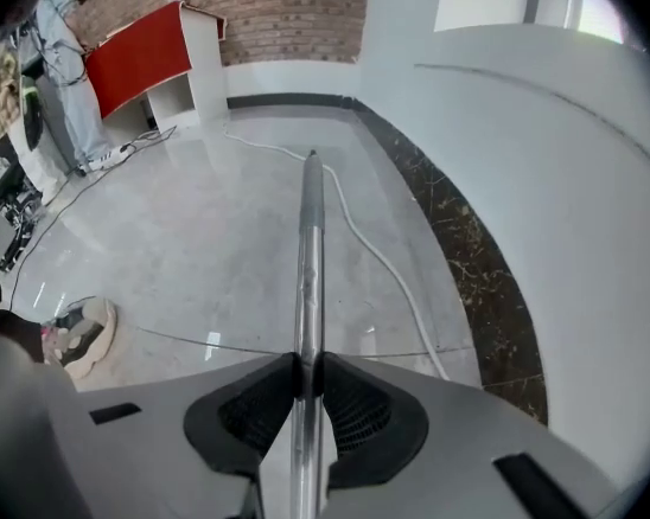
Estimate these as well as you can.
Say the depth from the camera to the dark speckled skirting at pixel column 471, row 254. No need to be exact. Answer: It's 22 cm away.
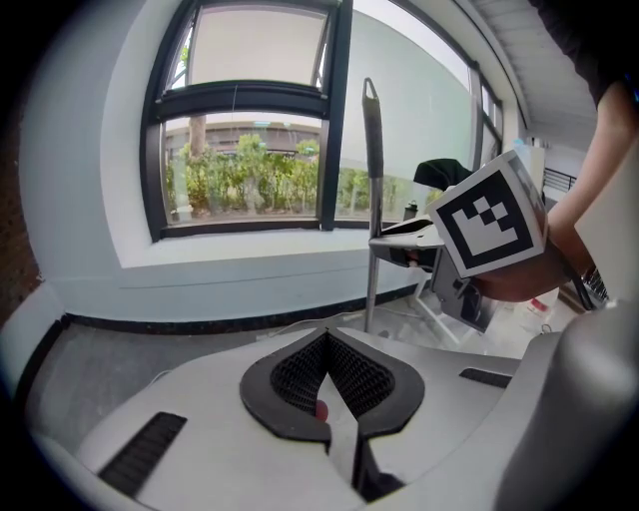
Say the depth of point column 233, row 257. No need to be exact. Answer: It's 47 cm away.
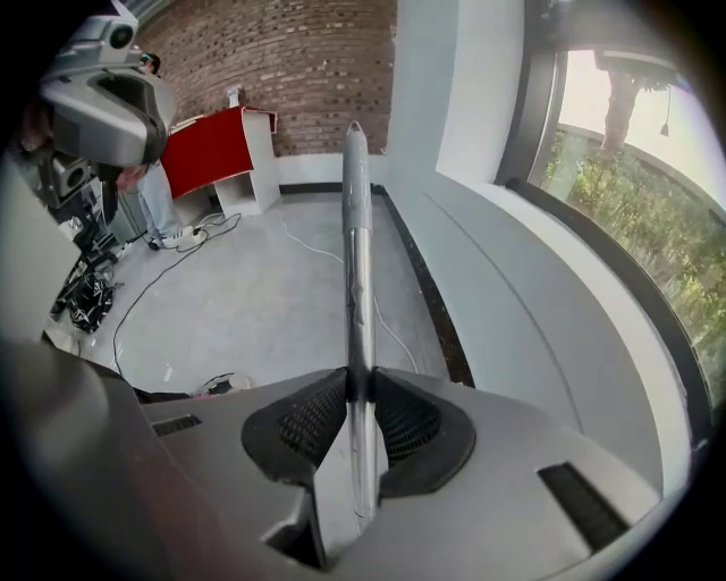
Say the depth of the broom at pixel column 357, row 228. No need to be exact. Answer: It's 12 cm away.
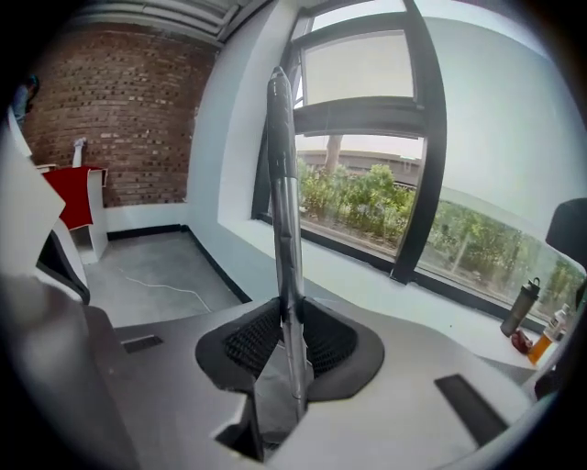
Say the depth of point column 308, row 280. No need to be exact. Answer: It's 41 cm away.
